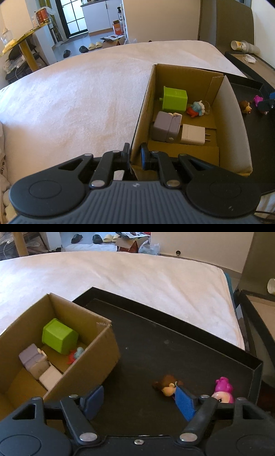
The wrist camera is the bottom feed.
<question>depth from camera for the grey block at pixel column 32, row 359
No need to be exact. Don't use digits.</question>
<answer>twenty-four centimetres</answer>
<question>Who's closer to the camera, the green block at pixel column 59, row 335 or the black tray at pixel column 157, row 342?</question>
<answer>the green block</answer>
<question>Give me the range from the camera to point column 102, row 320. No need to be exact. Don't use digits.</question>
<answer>twenty-three centimetres</answer>
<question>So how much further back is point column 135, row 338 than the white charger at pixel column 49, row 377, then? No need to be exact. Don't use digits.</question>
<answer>eight centimetres</answer>
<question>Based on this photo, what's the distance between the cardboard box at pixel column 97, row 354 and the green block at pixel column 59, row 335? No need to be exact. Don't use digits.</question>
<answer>ten centimetres</answer>
